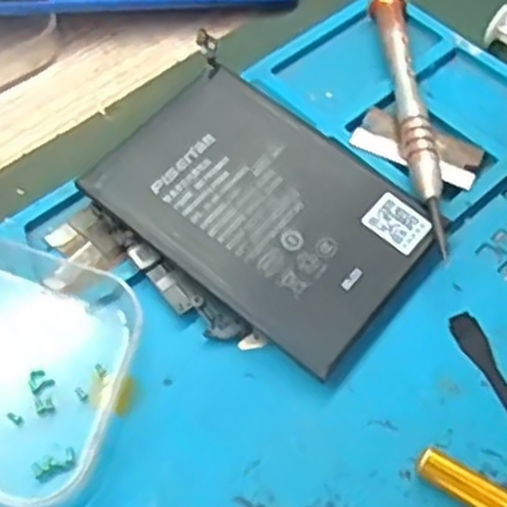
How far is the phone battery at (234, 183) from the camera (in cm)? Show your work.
Endpoints: (146, 120), (379, 310)
True span ≈ 8.7 cm
Span in the image = √((379 - 146)² + (310 - 120)²) = 301 px
Focal length ≈ 820 px
Depth = focal length · true span / span in the image = 820 · 8.7 / 301 = 23.7 cm
